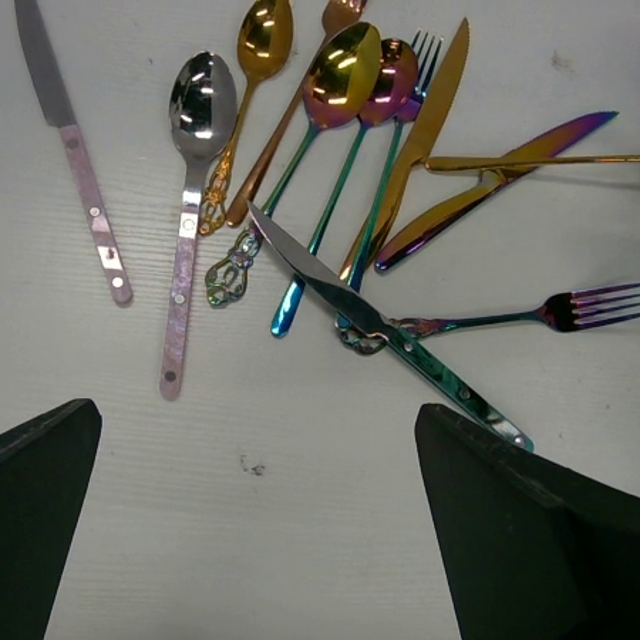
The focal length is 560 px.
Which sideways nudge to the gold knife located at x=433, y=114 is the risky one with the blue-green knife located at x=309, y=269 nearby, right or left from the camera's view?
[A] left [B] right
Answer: A
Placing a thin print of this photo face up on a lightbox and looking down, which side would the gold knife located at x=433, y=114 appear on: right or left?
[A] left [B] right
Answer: B
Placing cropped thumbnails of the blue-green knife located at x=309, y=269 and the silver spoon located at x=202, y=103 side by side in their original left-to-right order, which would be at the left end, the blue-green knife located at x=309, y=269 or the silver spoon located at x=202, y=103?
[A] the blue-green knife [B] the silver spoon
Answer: B
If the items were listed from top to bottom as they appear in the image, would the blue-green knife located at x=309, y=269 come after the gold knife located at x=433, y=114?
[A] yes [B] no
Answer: A
